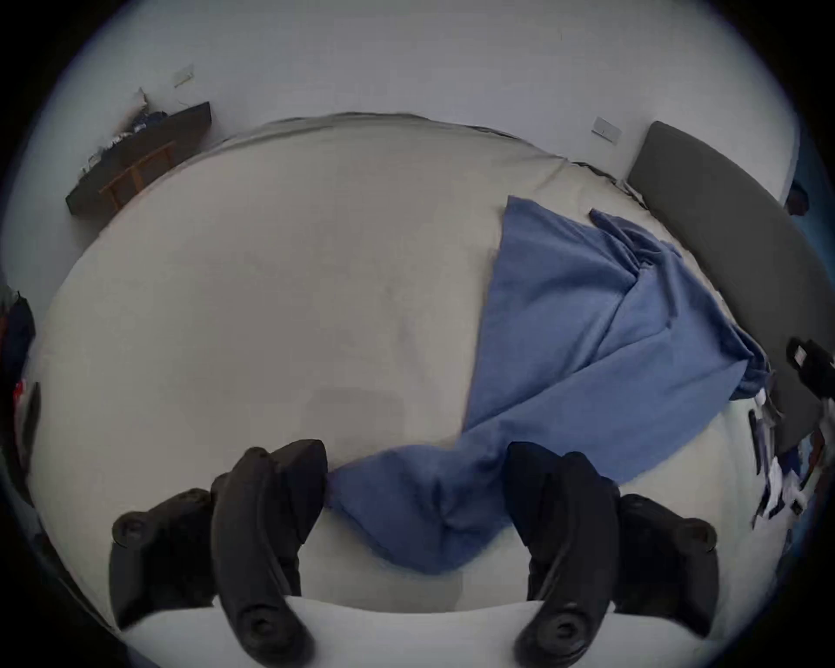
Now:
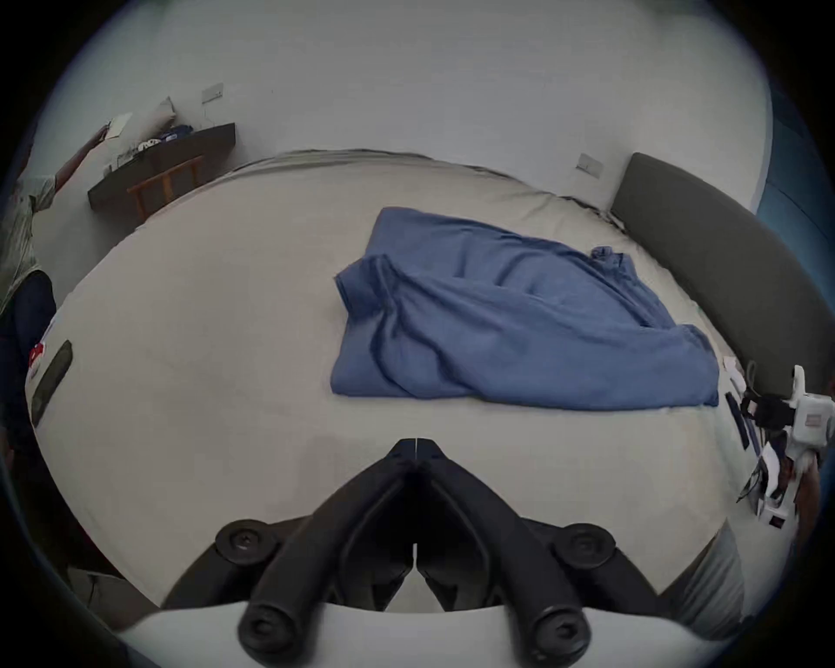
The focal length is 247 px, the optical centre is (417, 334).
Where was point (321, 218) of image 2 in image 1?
[268, 198]
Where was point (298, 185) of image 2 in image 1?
[258, 158]
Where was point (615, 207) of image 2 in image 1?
[632, 177]
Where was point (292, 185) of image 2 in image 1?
[252, 159]
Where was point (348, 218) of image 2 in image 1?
[302, 195]
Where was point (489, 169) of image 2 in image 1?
[493, 130]
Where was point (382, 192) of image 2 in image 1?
[358, 156]
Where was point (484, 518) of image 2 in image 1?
on the gripper
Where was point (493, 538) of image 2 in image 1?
on the gripper
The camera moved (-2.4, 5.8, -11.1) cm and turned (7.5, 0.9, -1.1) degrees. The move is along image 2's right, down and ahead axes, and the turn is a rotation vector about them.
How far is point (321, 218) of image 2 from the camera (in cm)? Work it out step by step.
Match in image 1: (268, 198)
Lens distortion: too large to triangulate
Depth by eye ≈ 37.2 cm
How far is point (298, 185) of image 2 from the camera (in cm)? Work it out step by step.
Match in image 1: (258, 158)
Lens distortion: too large to triangulate
Depth by eye ≈ 50.0 cm
